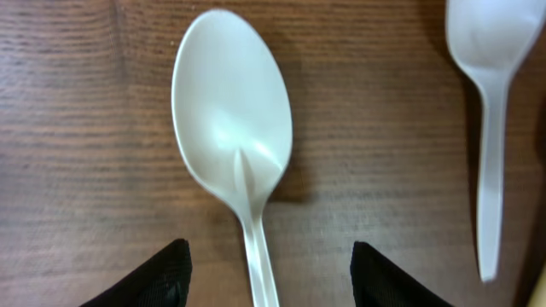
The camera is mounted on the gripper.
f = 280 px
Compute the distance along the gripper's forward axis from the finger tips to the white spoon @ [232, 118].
around 1.2 cm
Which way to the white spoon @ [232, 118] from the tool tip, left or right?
left
